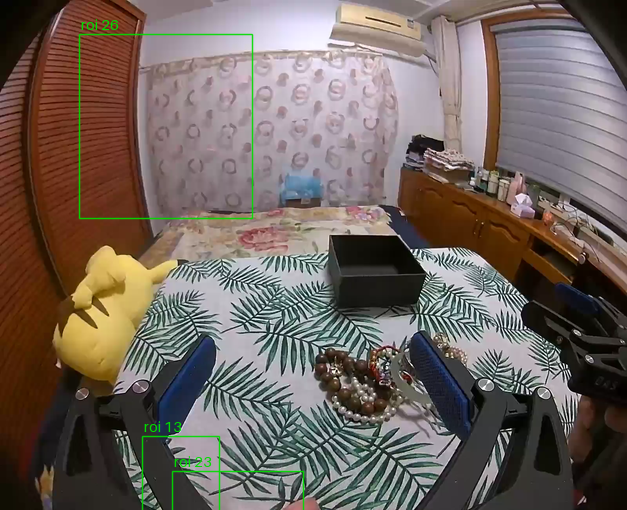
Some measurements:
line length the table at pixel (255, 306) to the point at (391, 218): 1.31 m.
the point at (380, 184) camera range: 2.17 m.
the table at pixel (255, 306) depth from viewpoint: 0.34 m.
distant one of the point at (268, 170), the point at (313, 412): The point at (268, 170).
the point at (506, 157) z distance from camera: 1.29 m.
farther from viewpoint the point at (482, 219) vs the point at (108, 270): The point at (482, 219).
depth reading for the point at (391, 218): 1.46 m.
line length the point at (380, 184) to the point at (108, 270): 2.23 m.
